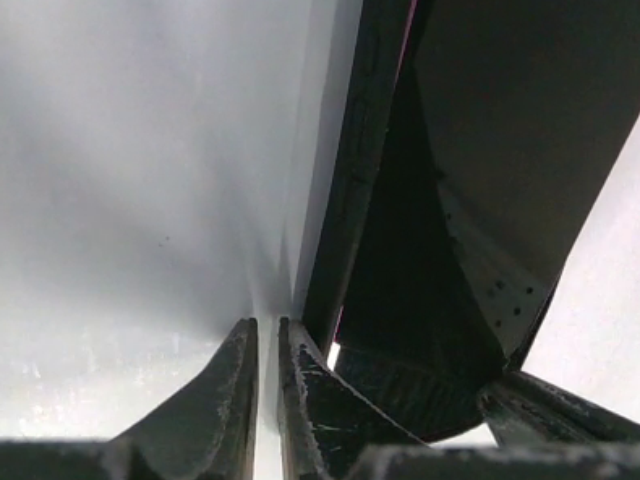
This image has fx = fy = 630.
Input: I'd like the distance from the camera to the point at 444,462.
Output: 0.032m
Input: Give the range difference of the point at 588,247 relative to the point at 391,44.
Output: 0.073m
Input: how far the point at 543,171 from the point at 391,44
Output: 0.054m
